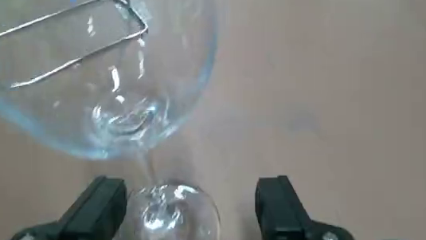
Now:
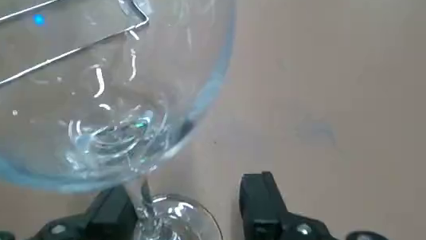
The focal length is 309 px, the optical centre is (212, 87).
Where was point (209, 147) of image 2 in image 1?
[204, 138]
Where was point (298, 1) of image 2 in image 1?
[283, 4]
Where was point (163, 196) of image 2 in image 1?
[164, 181]
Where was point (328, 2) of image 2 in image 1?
[311, 4]
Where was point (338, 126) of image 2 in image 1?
[320, 115]
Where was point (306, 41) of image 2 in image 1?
[291, 40]
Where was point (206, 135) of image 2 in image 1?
[202, 127]
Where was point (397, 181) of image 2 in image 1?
[372, 160]
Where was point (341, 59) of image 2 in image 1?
[323, 55]
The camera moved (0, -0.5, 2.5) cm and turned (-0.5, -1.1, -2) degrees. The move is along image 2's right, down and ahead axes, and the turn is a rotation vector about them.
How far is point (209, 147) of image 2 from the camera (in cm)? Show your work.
Match in image 1: (204, 138)
Lens distortion: small
With the camera's turn undone = (204, 138) rotated by (0.5, 1.1, 2) degrees = (208, 135)
Shift in y = 135 - 147 = -12 px
Pixels from centre = 135 - 87 = 48 px
Depth = (focal length × move down - pixels from centre × move ahead) / shift = (309 × (-0.5) - 48 × 2.5) / (-12) = (-154.5 - 120) / (-12) = -274.5 / (-12) = 22.9 cm
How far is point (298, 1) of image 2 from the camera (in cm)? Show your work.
Match in image 1: (283, 4)
Lens distortion: small
With the camera's turn undone = (283, 4) rotated by (0.5, 1.1, 2) degrees = (292, 3)
Shift in x = 292 - 298 = -6 px, too small to triangulate
Estimated depth ≈ 39.0 cm
